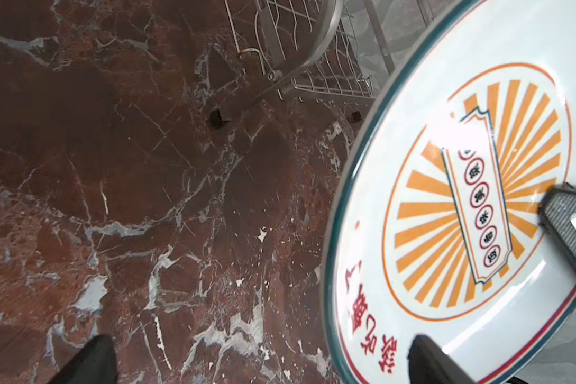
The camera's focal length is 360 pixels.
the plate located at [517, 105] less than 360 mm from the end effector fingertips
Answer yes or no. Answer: Yes.
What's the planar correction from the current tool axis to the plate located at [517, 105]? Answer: 113 mm to the right; 35 mm up.
